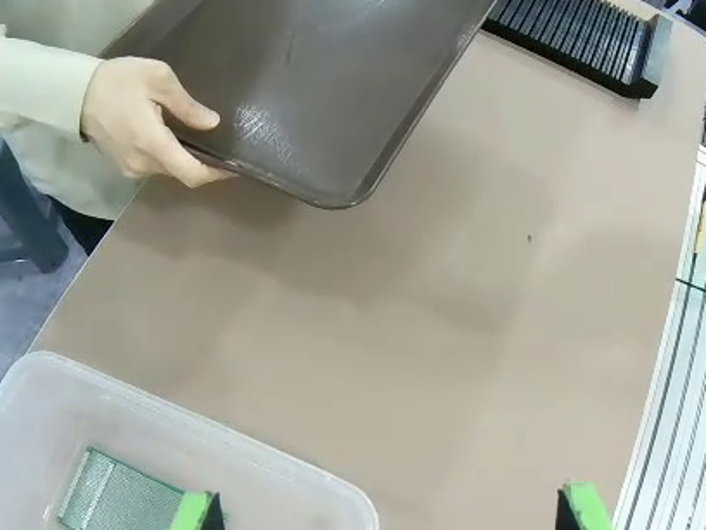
please estimate depth for the spot at (246, 87)
Answer in centimeters. 52.0 cm.
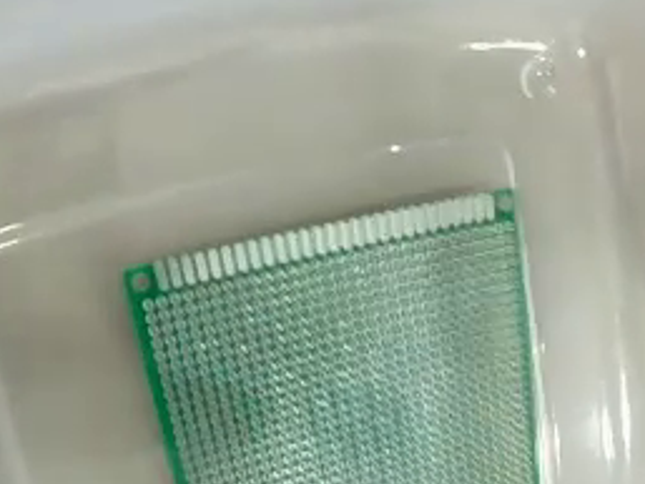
please estimate depth for the spot at (209, 482)
Answer in centimeters. 17.6 cm.
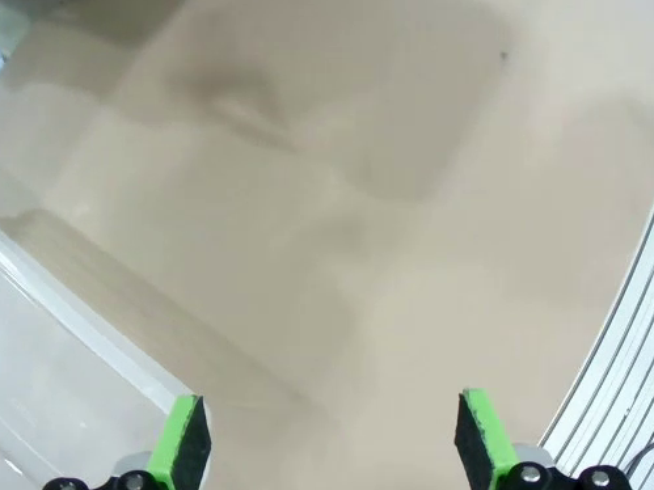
please estimate depth for the spot at (652, 77)
Answer in centimeters. 36.4 cm.
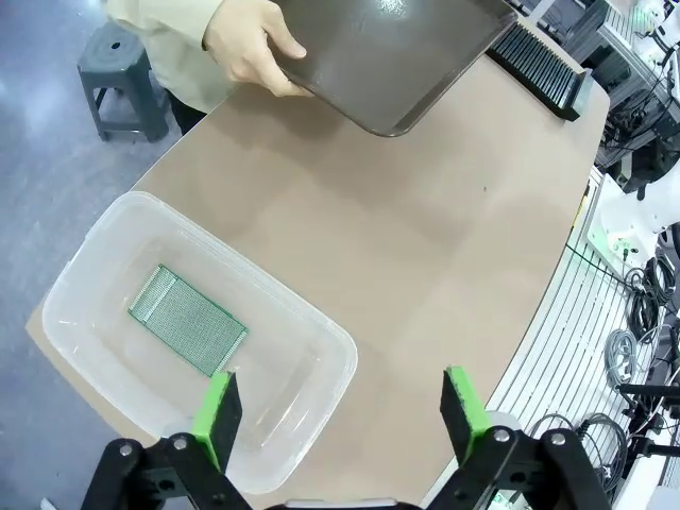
please estimate depth for the spot at (266, 362)
Answer in centimeters. 46.8 cm.
